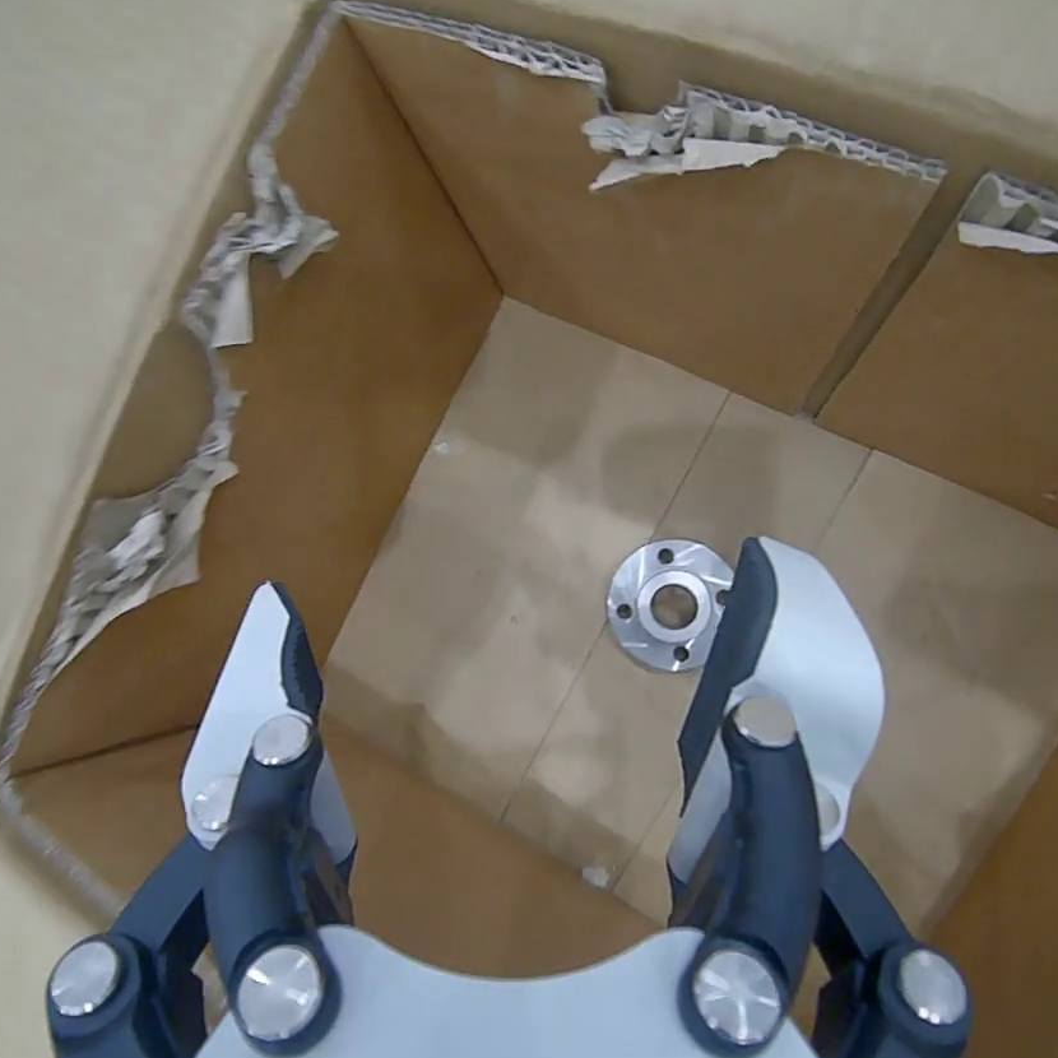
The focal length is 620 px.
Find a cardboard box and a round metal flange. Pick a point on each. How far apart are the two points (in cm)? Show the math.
Cardboard box: pixel (10, 105), depth ≈ 12.0 cm
Round metal flange: pixel (668, 590), depth ≈ 26.4 cm
Gap in the image plane ≈ 20.2 cm
Depth gap = 26.4 − 12.0 = 14.4 cm
Straight-line distance = √(gap in the image plane² + depth gap²) = √(20.2² + 14.4²) = 24.8 cm
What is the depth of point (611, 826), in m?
0.270
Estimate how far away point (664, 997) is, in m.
0.057
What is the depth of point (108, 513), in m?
0.152
